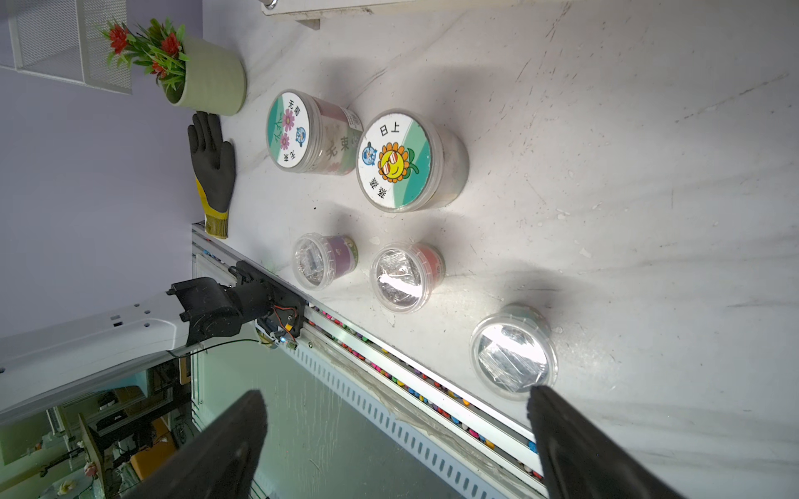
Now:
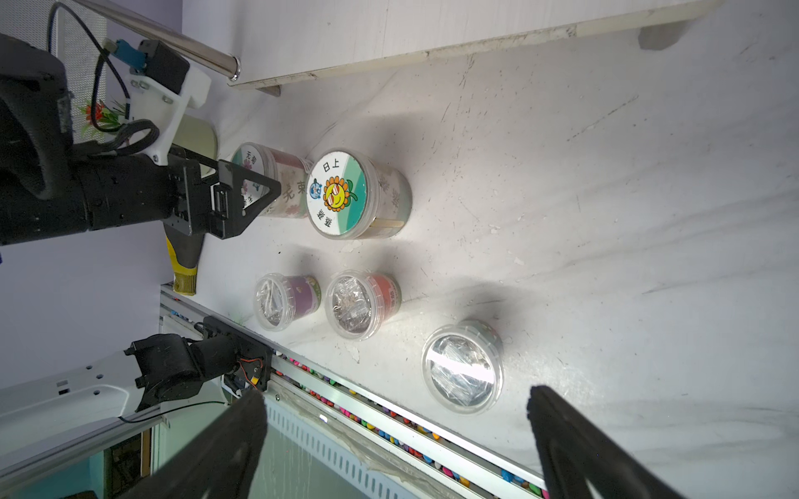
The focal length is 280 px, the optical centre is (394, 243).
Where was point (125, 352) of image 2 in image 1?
[167, 292]
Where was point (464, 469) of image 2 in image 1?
[490, 433]
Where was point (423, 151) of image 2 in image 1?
[488, 116]
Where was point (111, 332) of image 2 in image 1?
[149, 266]
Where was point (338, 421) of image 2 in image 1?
[369, 374]
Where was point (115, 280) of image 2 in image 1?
[149, 217]
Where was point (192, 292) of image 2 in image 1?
[224, 236]
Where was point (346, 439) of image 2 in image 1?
[376, 391]
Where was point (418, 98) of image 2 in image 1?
[490, 48]
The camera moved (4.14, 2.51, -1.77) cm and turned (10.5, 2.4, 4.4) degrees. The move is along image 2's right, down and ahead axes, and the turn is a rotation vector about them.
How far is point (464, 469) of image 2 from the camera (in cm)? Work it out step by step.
In image 1: (490, 433)
Lens distortion: small, but non-square pixels can throw off triangulation
Depth ≈ 30.4 cm
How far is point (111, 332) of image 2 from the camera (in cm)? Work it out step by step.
In image 1: (149, 266)
Lens distortion: small
Corrected for the turn = (149, 266) rotated by (-10.5, -2.4, -4.4) degrees = (122, 342)
Disparity in x = 122 − 111 = 11 px
Pixels from centre = 122 − 394 = -272 px
Depth = (focal length × move right − pixels from centre × move ahead) / disparity = (280 × 4.14 − (-272) × (-1.77)) / 11 = (1159.2 − 481.44) / 11 = 677.76 / 11 = 61.6 cm
